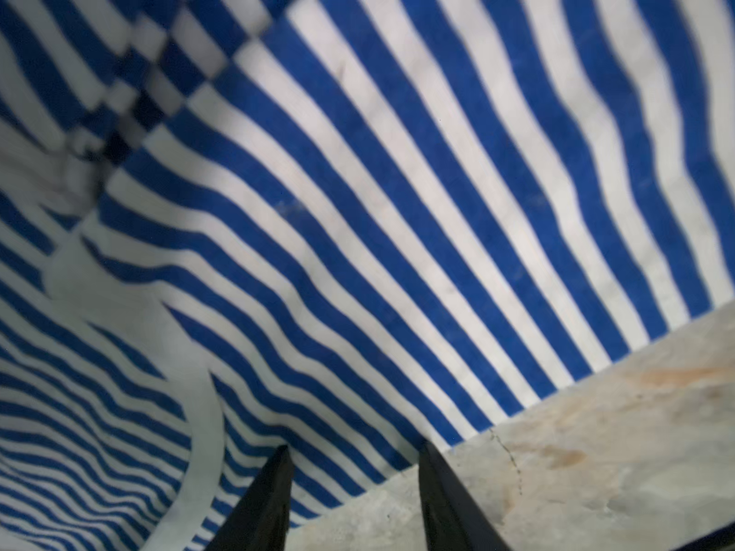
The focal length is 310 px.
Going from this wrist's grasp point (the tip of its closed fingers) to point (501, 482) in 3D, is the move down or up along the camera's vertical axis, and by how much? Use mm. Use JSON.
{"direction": "down", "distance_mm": 21}

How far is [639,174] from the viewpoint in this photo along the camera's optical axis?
0.063 meters

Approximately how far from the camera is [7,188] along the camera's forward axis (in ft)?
0.204

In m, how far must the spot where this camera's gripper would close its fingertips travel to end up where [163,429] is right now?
0.061

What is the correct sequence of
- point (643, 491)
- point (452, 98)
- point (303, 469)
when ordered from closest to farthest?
point (452, 98) < point (303, 469) < point (643, 491)

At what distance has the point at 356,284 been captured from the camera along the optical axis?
0.242 feet

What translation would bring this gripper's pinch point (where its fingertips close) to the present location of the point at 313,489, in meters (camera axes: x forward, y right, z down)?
(0.012, -0.014, 0.016)

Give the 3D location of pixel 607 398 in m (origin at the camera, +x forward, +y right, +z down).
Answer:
(0.099, 0.075, 0.036)

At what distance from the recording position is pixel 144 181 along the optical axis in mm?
62

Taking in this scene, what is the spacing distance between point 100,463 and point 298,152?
0.123 m

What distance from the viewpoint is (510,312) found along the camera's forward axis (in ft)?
0.262

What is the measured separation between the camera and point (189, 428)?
9.5 cm

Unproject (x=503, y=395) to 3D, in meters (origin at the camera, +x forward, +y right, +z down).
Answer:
(0.094, 0.040, 0.034)

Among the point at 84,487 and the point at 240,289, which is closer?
the point at 240,289

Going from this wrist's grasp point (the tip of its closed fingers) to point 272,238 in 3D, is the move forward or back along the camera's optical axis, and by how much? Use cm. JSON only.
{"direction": "back", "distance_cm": 2.4}

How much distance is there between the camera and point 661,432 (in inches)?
4.21

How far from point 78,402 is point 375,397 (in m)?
0.091

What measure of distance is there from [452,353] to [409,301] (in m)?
0.021

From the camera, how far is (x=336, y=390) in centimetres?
8.8

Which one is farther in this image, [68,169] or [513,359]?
[513,359]

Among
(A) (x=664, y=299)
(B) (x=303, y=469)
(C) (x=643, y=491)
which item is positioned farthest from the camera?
(C) (x=643, y=491)

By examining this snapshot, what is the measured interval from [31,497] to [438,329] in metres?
0.162

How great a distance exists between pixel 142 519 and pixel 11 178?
0.122 m

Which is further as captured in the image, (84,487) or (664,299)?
(84,487)

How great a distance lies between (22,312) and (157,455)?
0.057 metres

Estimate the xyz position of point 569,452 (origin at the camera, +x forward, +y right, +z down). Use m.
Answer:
(0.111, 0.071, 0.058)

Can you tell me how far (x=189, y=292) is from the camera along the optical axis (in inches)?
2.91
